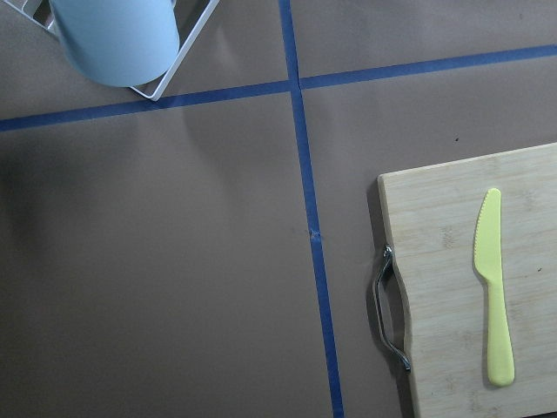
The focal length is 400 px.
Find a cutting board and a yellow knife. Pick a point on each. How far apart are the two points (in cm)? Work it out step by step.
Cutting board: at (470, 262), depth ≈ 34.7 cm
Yellow knife: at (493, 288), depth ≈ 34.6 cm
Difference in the image plane ≈ 3.0 cm
Depth difference = 34.7 - 34.6 = 0.1 cm
Straight-line distance = √(difference in the image plane² + depth difference²) = √(3.0² + 0.1²) = 3.0 cm
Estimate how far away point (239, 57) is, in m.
0.353
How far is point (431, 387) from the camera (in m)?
0.352
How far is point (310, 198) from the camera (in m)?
0.360
